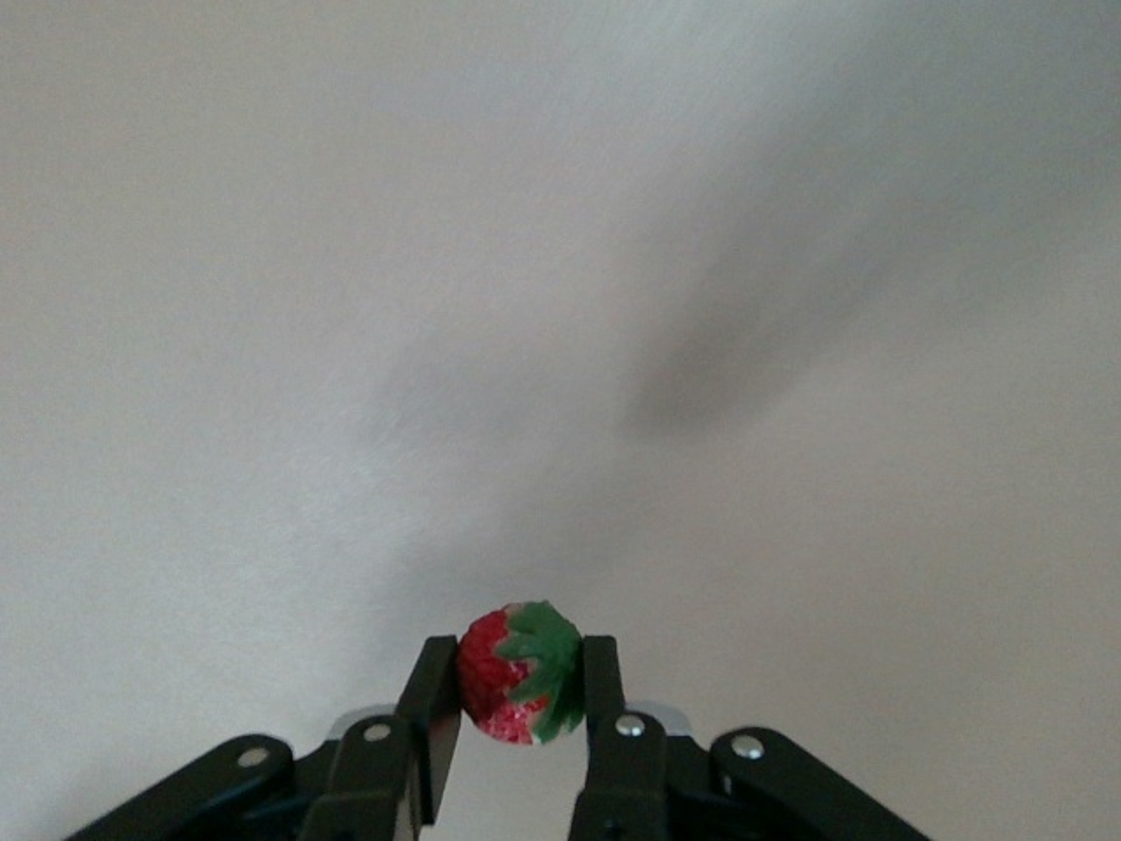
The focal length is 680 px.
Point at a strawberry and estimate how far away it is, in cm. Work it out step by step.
Pixel: (519, 652)
Endpoints: (518, 604), (521, 744)
Apparent span = sqrt((521 - 518)**2 + (744 - 604)**2) = 140 px
Actual span ~ 3.0 cm
Distance from the camera = focal length * actual span / apparent span = 680 * 3.0 / 140 = 14.6 cm
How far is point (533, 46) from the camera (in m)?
0.207
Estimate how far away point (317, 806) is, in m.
0.091
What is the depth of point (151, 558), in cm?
28.0
